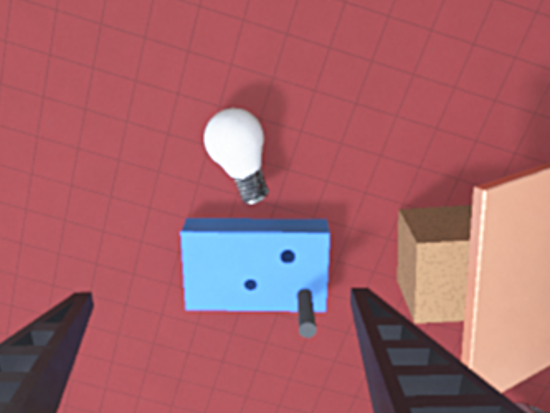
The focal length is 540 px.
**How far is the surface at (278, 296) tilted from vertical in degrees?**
Around 90 degrees

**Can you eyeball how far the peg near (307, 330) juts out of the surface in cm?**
Around 2.9 cm

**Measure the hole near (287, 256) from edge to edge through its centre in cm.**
Around 0.8 cm

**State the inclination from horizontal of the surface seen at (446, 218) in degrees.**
Around 90 degrees

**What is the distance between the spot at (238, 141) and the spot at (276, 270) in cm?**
Around 7.0 cm

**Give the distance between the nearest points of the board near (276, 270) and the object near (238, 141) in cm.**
Around 1.4 cm

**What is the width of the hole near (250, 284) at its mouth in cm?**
Around 0.7 cm

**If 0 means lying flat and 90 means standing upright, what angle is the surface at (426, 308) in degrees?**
Around 0 degrees

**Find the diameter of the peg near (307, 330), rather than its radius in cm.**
Around 0.8 cm

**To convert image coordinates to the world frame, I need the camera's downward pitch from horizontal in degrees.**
Around 67 degrees

